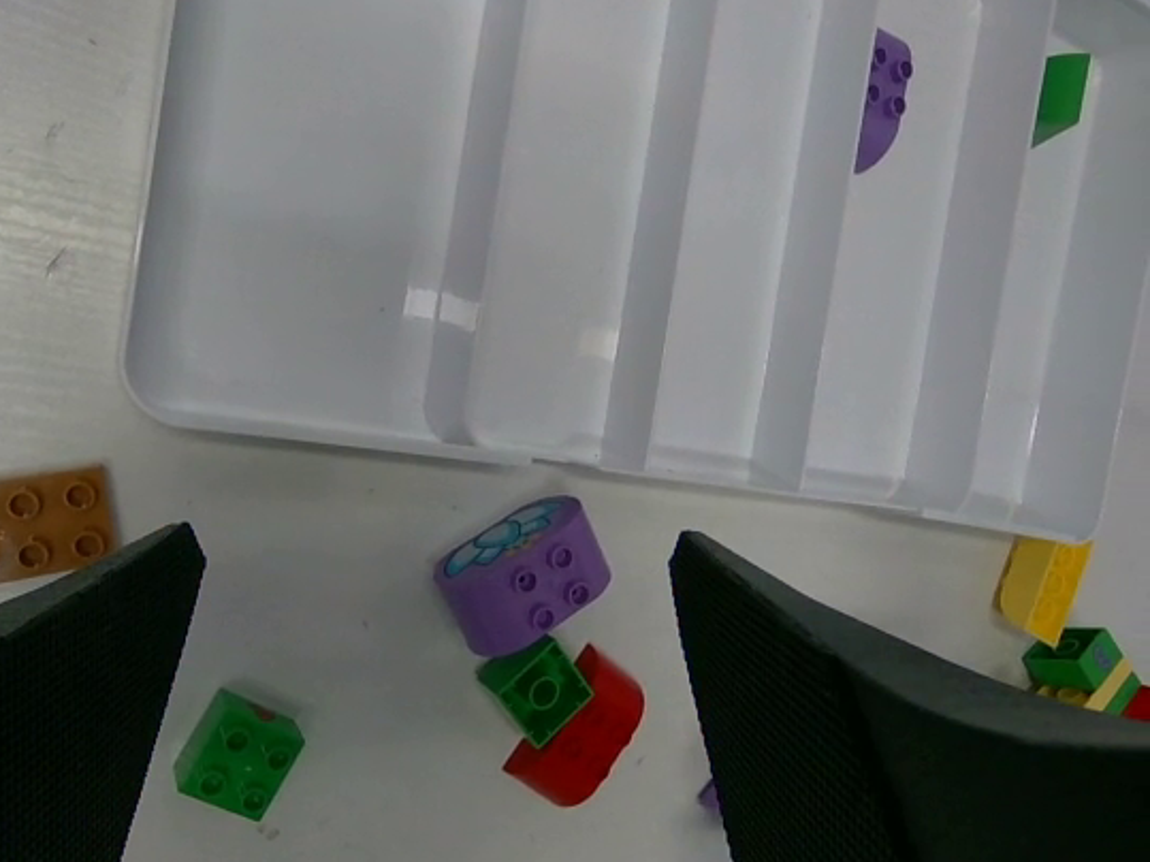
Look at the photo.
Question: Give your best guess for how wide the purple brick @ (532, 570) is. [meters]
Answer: My estimate is 0.058 m.

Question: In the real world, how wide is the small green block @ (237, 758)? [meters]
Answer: The small green block @ (237, 758): about 0.035 m.

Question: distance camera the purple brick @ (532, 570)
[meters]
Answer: Its depth is about 0.292 m.

